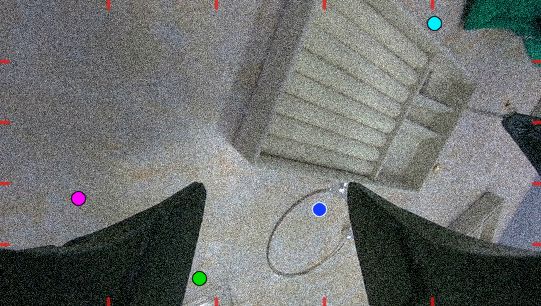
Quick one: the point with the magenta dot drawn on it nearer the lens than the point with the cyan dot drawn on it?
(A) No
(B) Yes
(B)
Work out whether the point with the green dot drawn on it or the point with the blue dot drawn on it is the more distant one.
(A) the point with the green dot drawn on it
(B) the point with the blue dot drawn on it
(B)
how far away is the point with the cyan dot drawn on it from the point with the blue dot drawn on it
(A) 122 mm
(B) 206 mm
(B)
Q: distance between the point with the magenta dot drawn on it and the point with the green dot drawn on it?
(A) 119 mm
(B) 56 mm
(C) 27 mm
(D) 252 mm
(A)
